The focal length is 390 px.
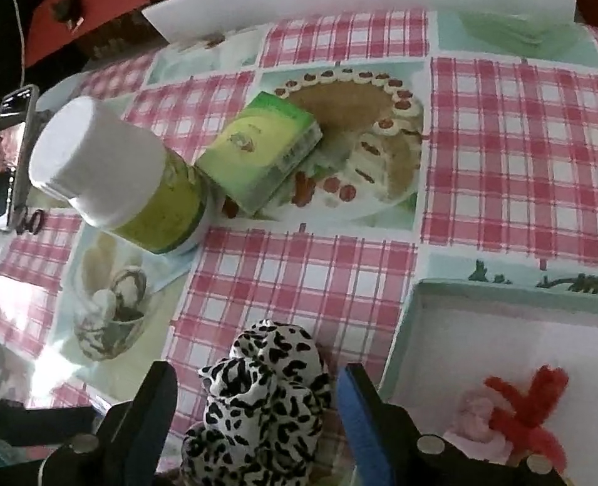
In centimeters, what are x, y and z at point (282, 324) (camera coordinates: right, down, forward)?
(-0.7, 3.6, 16.7)

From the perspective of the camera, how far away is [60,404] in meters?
0.212

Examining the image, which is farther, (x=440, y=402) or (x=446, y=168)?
(x=446, y=168)

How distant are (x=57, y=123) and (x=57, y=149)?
2.1cm

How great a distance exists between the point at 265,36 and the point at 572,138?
22.5 centimetres

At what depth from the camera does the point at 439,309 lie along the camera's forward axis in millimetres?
153

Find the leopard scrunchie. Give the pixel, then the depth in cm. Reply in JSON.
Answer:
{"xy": [262, 429], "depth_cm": 12.9}

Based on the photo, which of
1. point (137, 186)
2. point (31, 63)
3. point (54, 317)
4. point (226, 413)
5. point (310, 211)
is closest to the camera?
point (226, 413)

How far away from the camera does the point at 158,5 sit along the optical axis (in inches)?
12.58

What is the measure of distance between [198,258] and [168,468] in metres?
0.121

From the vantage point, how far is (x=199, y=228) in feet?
0.693

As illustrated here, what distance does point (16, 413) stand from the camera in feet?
0.405

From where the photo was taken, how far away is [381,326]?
0.548ft

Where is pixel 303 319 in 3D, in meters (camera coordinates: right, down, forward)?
(0.002, 0.036, 0.182)

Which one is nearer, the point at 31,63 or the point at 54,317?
the point at 54,317

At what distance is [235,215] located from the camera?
8.71 inches

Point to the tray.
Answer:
(416, 322)

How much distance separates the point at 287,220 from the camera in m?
0.206

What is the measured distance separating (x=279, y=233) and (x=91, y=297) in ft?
0.471
